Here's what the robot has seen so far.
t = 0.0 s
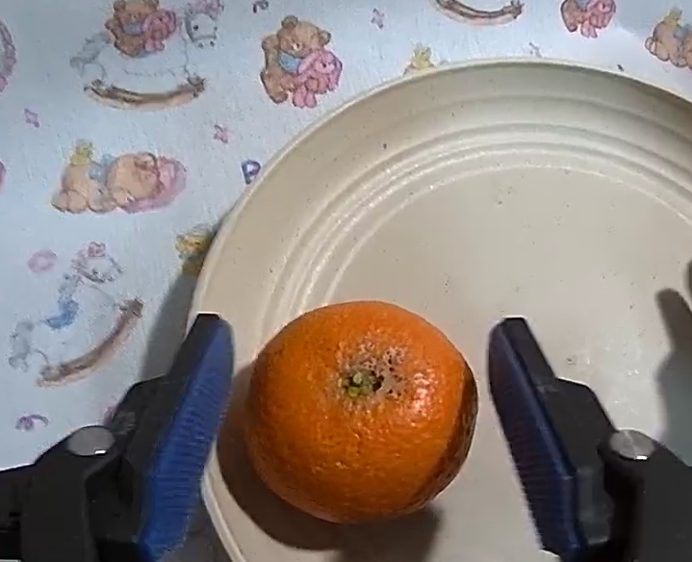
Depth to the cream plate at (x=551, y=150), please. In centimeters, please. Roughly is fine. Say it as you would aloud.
Eighteen centimetres.

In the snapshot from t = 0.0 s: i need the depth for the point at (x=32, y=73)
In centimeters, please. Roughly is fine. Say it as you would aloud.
Seventeen centimetres.

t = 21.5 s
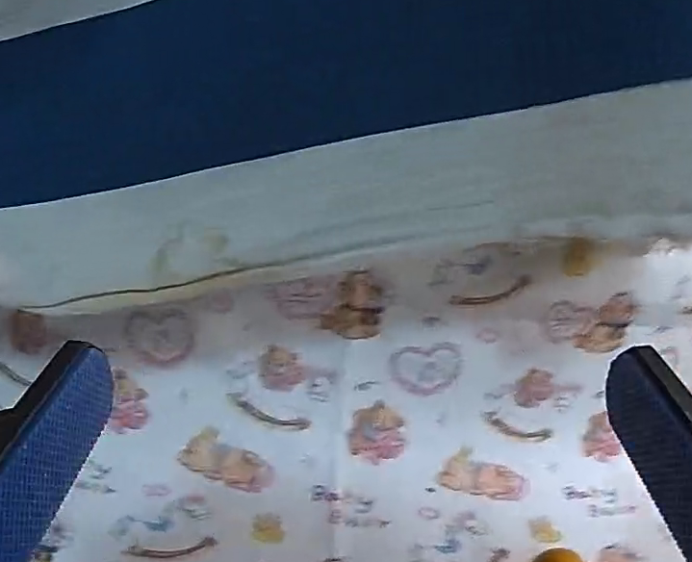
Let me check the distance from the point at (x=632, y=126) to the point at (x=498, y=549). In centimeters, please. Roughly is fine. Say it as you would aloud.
Twenty centimetres.

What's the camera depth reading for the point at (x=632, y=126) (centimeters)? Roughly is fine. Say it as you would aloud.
Sixteen centimetres.

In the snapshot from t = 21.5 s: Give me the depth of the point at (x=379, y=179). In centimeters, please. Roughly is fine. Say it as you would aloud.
Twenty centimetres.

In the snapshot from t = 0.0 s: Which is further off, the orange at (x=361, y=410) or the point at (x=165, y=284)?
The point at (x=165, y=284).

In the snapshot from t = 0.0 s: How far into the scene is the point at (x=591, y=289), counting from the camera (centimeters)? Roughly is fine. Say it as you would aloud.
Sixteen centimetres.

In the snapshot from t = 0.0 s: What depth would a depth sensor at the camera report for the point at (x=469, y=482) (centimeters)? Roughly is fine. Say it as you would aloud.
Fourteen centimetres.

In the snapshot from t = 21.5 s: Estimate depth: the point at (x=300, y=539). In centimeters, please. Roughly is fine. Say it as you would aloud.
Twenty-five centimetres.

